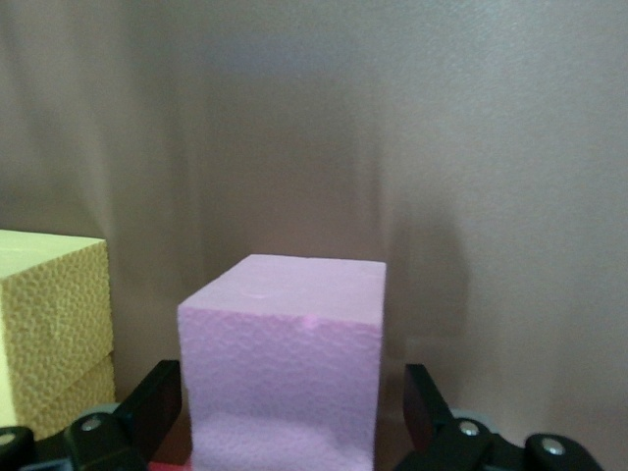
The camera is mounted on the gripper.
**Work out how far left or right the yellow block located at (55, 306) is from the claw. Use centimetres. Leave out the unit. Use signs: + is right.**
-9.5

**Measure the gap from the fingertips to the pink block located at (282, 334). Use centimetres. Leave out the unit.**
6.9

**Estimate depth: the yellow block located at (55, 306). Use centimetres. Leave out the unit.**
15.2

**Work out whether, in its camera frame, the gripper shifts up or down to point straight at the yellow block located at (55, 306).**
up

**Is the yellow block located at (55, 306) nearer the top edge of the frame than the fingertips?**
yes

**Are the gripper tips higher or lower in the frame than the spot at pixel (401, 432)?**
higher

